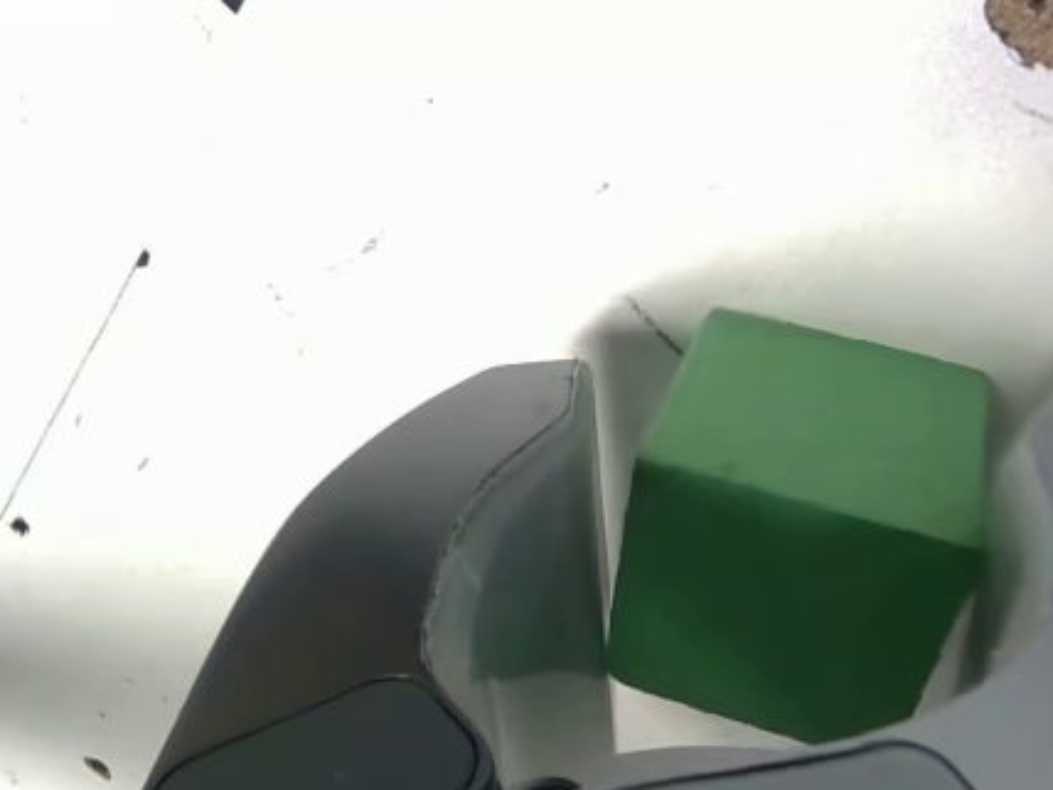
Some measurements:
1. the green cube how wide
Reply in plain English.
About 39 millimetres.
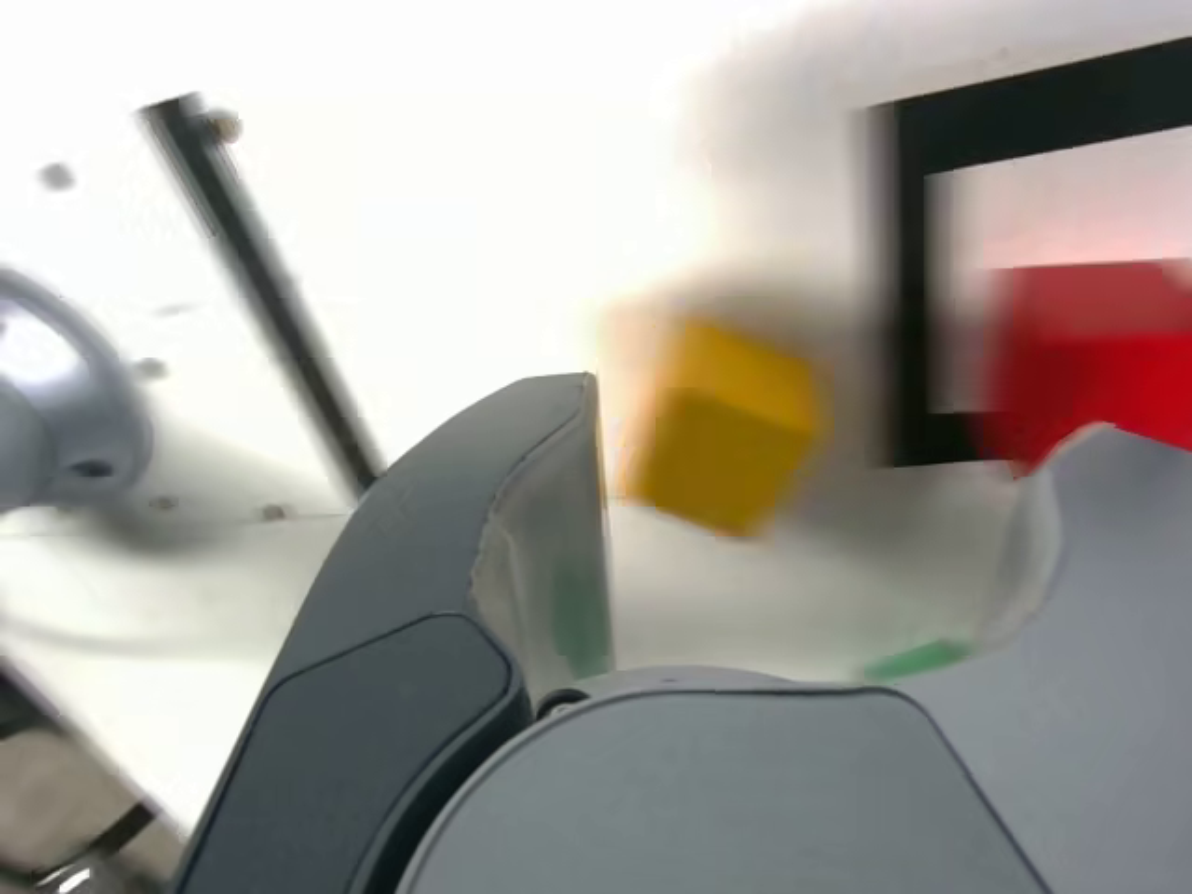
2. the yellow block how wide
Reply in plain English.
About 39 millimetres.
